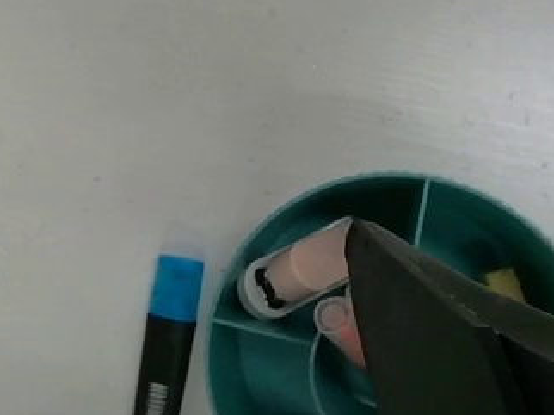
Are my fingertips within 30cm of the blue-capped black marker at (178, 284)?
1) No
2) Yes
2
